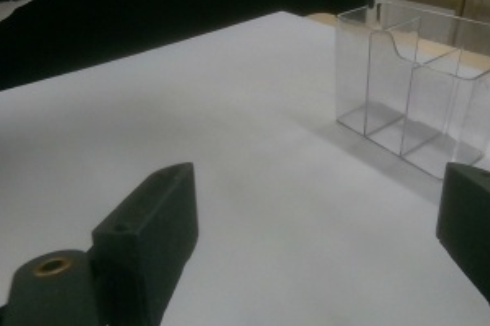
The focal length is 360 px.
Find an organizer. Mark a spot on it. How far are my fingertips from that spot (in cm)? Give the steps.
Where the fingertips would meet: pixel (312, 181), depth ≈ 11.2 cm
Organizer: pixel (390, 79), depth ≈ 27.2 cm
Forward = object depth - fingertip depth = 27.2 - 11.2 = 16.0 cm
Right of the fingertips ≈ 7.2 cm
Down from the fingertips ≈ -6.8 cm
Straight-line distance = √(forward² + right² + down²) = √(16.0² + 7.2² + (-6.8)²) = 18.8 cm
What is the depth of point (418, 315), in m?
0.19
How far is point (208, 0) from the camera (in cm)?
94.3
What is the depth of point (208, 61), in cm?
50.1
